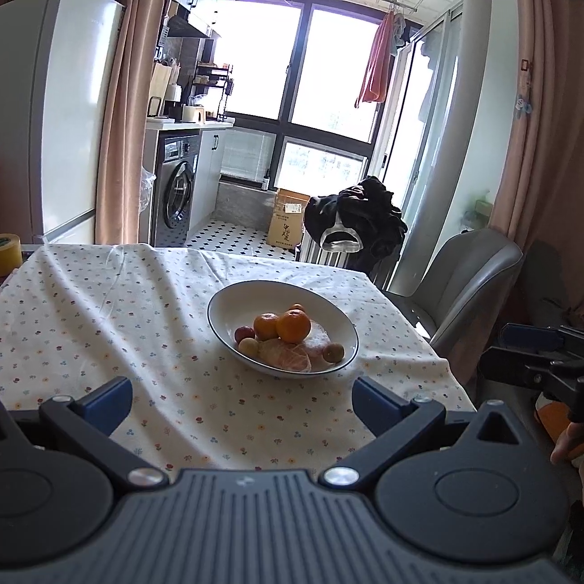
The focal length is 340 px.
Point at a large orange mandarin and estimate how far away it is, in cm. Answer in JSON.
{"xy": [293, 325], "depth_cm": 40.1}
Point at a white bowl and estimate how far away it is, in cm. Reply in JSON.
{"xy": [233, 309], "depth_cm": 47.4}
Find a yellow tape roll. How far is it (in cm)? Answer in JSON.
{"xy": [1, 252], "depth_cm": 44.5}
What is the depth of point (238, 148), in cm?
281.1
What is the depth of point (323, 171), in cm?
276.5
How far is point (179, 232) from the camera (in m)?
2.20
